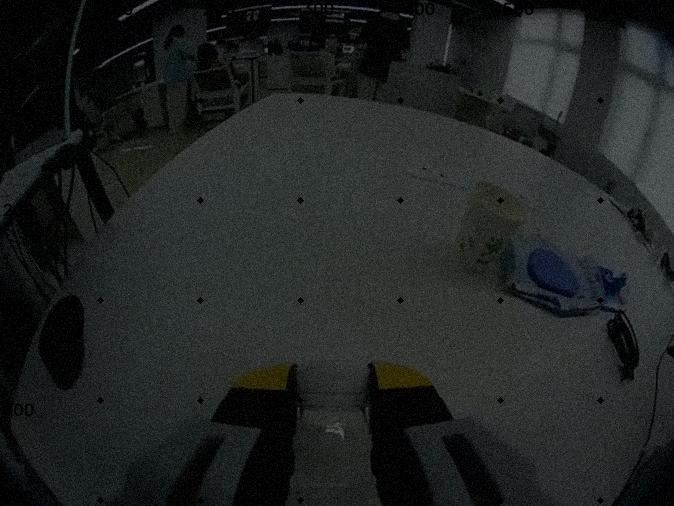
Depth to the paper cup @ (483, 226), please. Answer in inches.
8.4 inches

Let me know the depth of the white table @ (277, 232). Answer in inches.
10.7 inches

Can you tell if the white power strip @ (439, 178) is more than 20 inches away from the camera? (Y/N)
N

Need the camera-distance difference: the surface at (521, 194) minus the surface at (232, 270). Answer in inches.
7.6 inches

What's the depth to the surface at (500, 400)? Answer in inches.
6.0 inches

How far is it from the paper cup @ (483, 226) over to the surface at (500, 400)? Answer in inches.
6.4 inches

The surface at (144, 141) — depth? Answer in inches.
102.1 inches

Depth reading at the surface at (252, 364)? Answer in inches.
6.7 inches

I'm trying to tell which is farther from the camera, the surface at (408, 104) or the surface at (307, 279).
the surface at (408, 104)

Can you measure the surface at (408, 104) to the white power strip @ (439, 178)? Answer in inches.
47.3 inches

